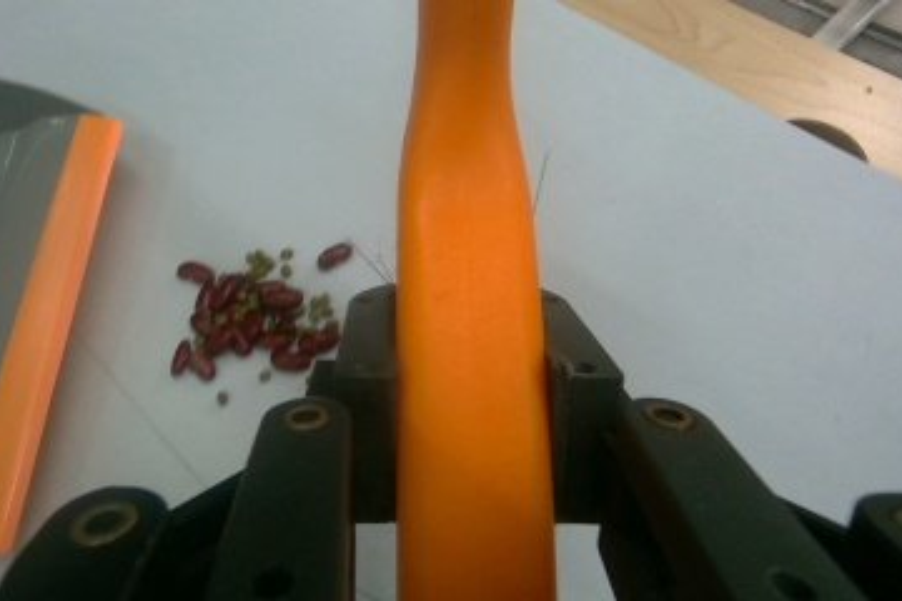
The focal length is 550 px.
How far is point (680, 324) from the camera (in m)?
0.22
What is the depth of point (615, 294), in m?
0.22
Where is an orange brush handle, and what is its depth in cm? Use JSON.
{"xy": [474, 436], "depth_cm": 7.7}
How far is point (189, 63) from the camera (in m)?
0.29
